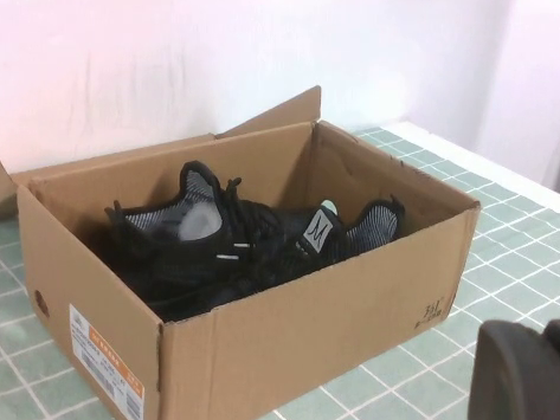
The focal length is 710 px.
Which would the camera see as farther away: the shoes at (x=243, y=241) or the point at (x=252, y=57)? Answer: point at (x=252, y=57)
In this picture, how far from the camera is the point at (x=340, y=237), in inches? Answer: 24.8
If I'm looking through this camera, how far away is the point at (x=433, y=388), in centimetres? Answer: 56.4
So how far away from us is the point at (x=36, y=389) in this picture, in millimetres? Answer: 527
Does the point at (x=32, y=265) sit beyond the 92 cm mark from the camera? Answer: No
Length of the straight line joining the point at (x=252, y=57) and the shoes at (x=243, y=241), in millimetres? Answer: 347
